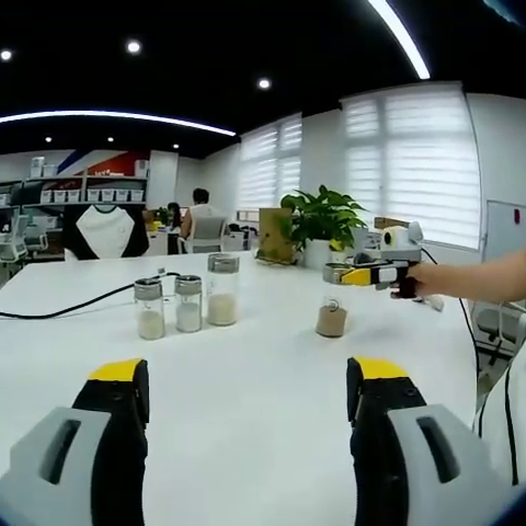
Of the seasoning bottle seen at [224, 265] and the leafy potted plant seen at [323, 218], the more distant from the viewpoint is the leafy potted plant.
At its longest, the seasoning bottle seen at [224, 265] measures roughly 13 centimetres.
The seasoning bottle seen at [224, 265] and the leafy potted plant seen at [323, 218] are 62 centimetres apart.
